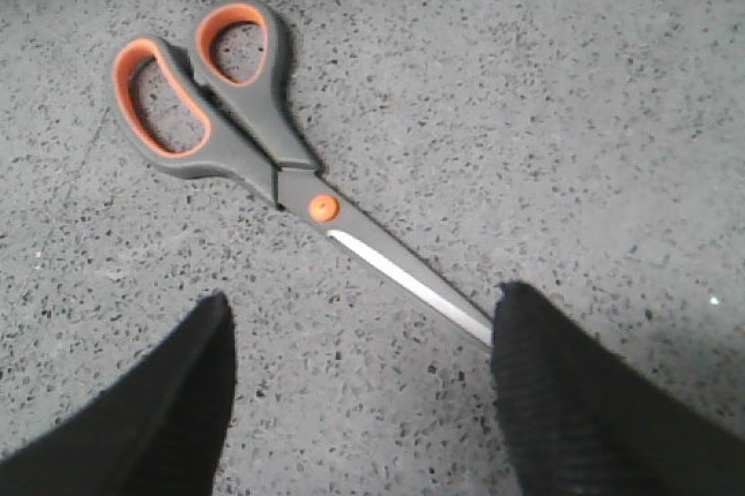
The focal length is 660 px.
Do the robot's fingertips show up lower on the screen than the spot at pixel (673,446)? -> No.
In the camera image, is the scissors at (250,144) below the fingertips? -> No.
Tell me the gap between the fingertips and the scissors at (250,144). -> My estimate: 15 centimeters.
